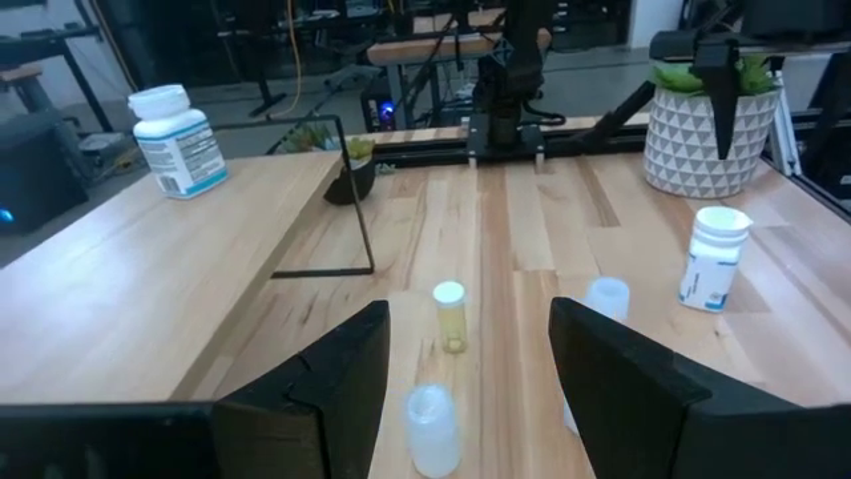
Which side of the image would the small yellow bottle at pixel x=450, y=290 move toward on its way to the white medicine bottle at pixel x=173, y=132, the left or the right?
Left

Based on this camera view, which vertical direction (up or down) moves the gripper away from the white medicine bottle at pixel x=173, y=132?
Down

Does the small yellow bottle at pixel x=450, y=290 need to move down or up in the image so that it reaches the white medicine bottle at pixel x=173, y=132?
Up

